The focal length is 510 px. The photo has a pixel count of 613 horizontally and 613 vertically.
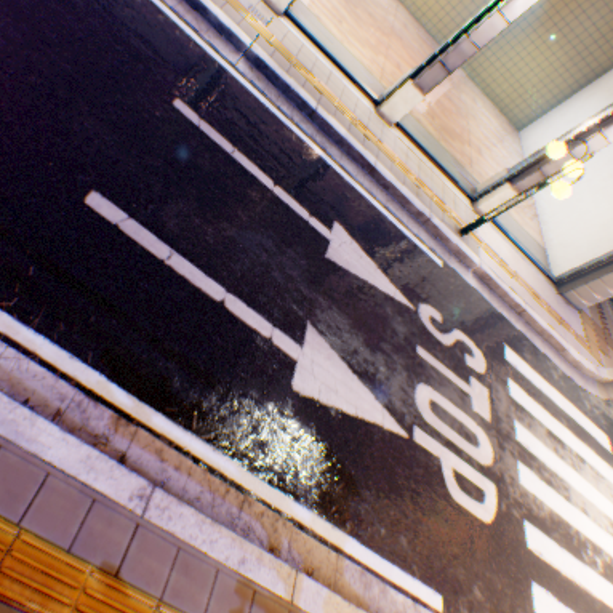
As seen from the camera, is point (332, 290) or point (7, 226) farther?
point (332, 290)

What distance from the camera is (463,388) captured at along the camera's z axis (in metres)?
7.66

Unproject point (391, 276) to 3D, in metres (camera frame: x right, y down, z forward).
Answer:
(1.22, -0.48, 7.68)

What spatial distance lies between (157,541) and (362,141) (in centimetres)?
695

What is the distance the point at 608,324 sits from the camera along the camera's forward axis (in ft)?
44.2

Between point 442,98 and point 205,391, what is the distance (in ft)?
37.2

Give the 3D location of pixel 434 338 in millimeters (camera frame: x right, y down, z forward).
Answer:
(1834, 428, 7731)

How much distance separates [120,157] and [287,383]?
9.42ft

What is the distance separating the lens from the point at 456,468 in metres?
6.70

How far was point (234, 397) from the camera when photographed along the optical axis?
4.77m

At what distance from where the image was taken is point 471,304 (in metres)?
9.09

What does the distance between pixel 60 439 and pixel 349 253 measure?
185 inches

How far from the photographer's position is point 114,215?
4657 mm

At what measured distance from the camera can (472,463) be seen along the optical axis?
6987mm

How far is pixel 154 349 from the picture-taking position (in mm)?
4382

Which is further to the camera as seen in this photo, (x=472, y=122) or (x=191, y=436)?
(x=472, y=122)

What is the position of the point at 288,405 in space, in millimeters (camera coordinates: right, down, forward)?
(-196, 958, 5195)

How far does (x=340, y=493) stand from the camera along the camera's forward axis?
5185 mm

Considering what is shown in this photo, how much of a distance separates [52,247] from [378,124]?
6.98 meters

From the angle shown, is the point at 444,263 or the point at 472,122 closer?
the point at 444,263

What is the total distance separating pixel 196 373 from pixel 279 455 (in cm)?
109

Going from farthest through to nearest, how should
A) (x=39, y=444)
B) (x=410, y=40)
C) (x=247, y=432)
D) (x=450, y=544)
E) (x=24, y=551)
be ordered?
1. (x=410, y=40)
2. (x=450, y=544)
3. (x=247, y=432)
4. (x=39, y=444)
5. (x=24, y=551)

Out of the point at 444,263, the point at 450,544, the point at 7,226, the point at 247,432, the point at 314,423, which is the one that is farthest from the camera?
the point at 444,263
